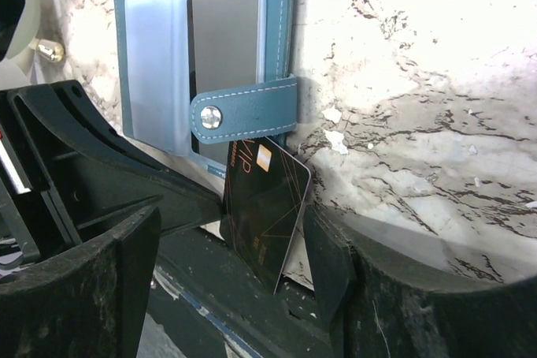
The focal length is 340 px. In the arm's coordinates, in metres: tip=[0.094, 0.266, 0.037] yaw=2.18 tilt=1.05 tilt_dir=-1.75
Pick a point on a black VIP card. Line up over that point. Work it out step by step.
Black VIP card: pixel (268, 178)
Spot straight below the gripper: (269, 203)
Offset right in the picture ≈ 0.000 m
Offset up in the picture ≈ 0.012 m
Picture right, in the arm's axes = (cos(yaw), sin(yaw)) = (cos(2.18), sin(2.18)) = (-0.572, 0.820)
Picture up, in the arm's axes = (-sin(yaw), cos(yaw)) = (-0.820, -0.572)
Move = offset right × picture right + offset up × picture up = 0.000 × (-0.572, 0.820) + 0.012 × (-0.820, -0.572) = (-0.010, -0.007) m
New position = tip + move = (0.094, 0.266) + (-0.010, -0.007) = (0.084, 0.259) m
Distance to move = √((-0.010)² + (-0.007)²) = 0.012 m
Lined up to begin with (within 0.02 m)? 0.012 < 0.02, so yes
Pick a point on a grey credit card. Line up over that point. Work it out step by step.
Grey credit card: pixel (222, 13)
Spot straight below the gripper: (269, 203)
Offset right in the picture ≈ -0.027 m
Offset up in the picture ≈ 0.089 m
Picture right, in the arm's axes = (cos(yaw), sin(yaw)) = (cos(2.18), sin(2.18)) = (-0.572, 0.820)
Picture up, in the arm's axes = (-sin(yaw), cos(yaw)) = (-0.820, -0.572)
Move = offset right × picture right + offset up × picture up = -0.027 × (-0.572, 0.820) + 0.089 × (-0.820, -0.572) = (-0.058, -0.073) m
New position = tip + move = (0.094, 0.266) + (-0.058, -0.073) = (0.036, 0.193) m
Distance to move = √((-0.058)² + (-0.073)²) = 0.093 m
Lined up to begin with (within 0.02 m)? 0.093 ≥ 0.02, so no
